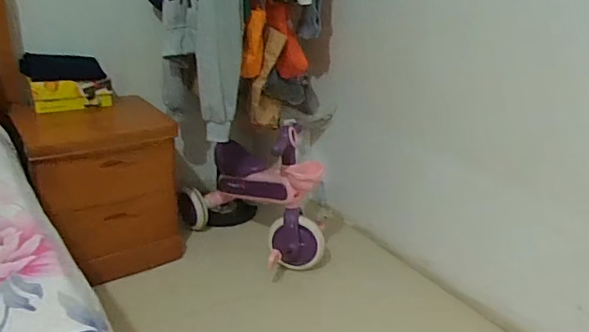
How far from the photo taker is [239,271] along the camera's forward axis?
1.87 m

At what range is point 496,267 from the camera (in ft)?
4.69

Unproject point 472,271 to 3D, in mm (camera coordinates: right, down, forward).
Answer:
(541, 321, 1509)

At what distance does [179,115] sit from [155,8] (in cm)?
51.2

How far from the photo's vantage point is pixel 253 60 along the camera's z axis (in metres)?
1.83

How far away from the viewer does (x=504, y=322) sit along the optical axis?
1511mm

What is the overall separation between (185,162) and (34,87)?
31.71 inches

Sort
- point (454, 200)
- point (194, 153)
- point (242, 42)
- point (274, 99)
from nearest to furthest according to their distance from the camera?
point (454, 200)
point (242, 42)
point (274, 99)
point (194, 153)

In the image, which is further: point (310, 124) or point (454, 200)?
point (310, 124)

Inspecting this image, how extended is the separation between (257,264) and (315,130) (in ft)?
2.05

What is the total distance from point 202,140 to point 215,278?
0.73m

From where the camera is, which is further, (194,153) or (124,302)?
(194,153)

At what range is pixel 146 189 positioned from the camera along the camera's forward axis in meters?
1.73

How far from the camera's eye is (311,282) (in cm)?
190.0

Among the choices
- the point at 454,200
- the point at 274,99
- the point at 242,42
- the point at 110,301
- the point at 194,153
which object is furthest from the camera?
the point at 194,153

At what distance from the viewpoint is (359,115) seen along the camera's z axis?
181.7cm

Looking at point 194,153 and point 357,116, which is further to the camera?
point 194,153

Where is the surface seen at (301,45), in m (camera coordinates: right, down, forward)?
(0.026, -0.467, 1.934)

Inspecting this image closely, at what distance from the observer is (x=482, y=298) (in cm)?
153.4

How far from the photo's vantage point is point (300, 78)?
209.4 cm

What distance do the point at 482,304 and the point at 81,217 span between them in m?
1.32

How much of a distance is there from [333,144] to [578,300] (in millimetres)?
996

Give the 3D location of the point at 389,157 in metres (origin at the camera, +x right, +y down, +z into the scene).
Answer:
(0.325, -0.029, 1.699)
